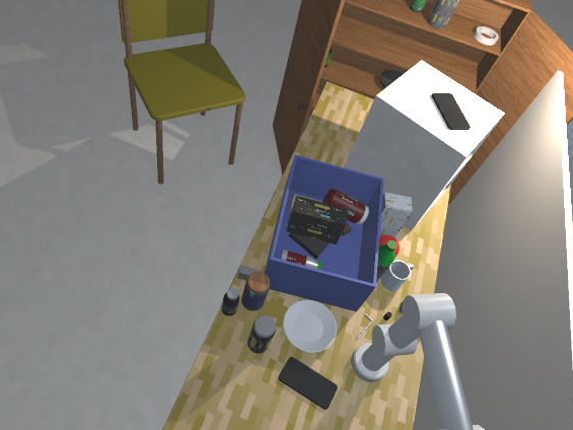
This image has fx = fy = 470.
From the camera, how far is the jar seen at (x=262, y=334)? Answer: Approximately 3.9 ft.
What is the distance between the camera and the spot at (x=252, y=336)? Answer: Approximately 4.0 ft.
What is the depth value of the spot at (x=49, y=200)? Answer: Approximately 7.0 ft.
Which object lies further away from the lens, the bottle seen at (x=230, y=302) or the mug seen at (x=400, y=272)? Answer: The mug.
